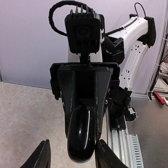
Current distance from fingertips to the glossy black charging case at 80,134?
1.6 cm
